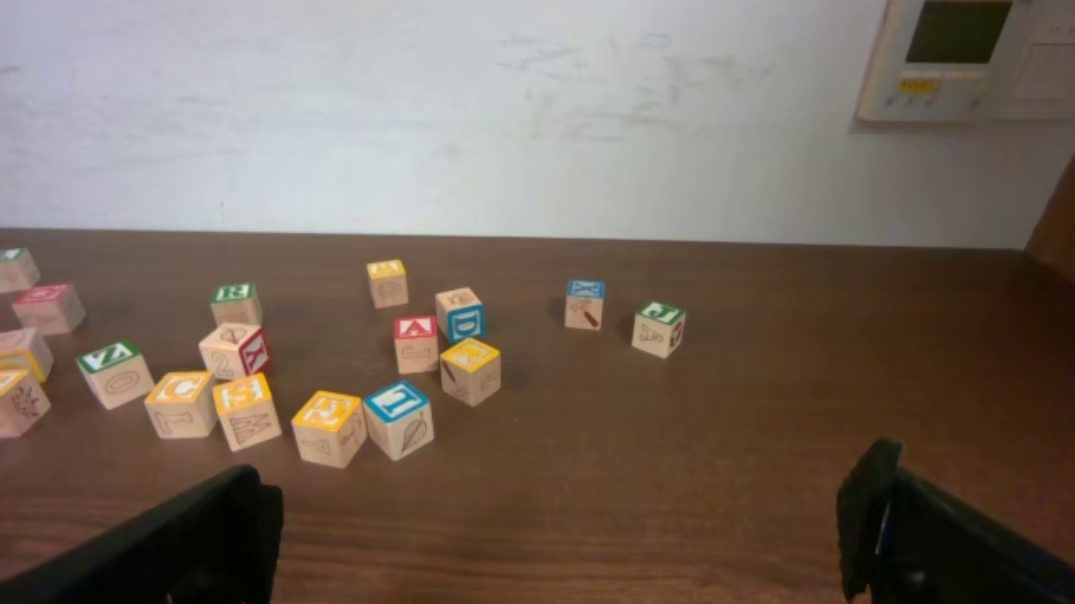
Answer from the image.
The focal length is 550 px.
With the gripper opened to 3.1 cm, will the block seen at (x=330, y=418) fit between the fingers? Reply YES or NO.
NO

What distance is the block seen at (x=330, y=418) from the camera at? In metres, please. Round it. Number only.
0.32

